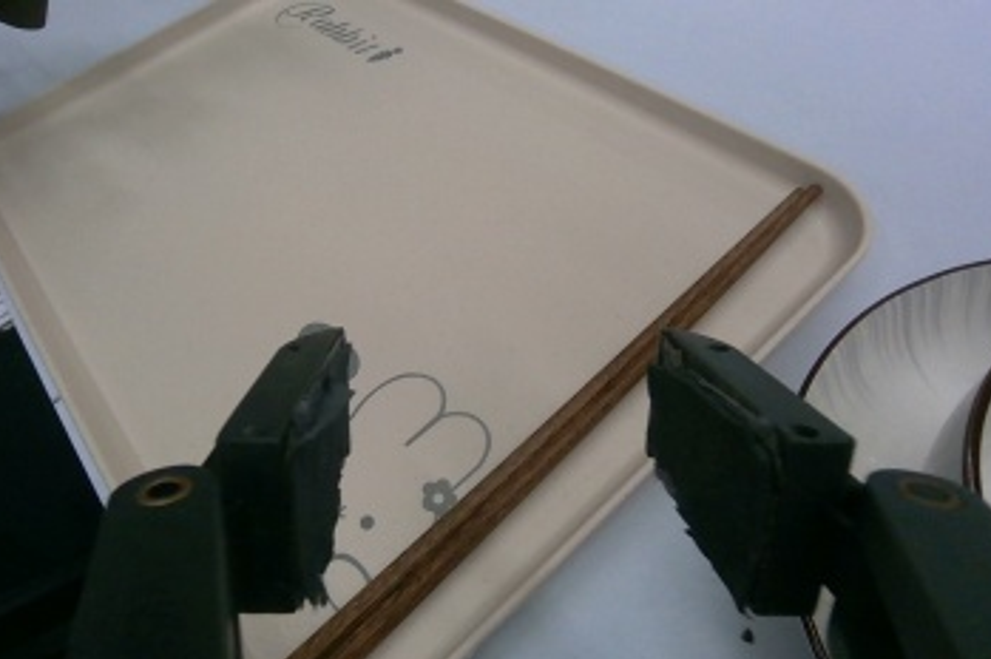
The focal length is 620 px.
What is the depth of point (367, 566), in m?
0.187
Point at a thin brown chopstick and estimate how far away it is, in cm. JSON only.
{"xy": [350, 634], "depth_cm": 17.6}
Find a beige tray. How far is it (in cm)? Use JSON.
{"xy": [362, 163], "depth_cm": 29.2}
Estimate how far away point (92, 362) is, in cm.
24.9
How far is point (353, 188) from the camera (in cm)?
28.3
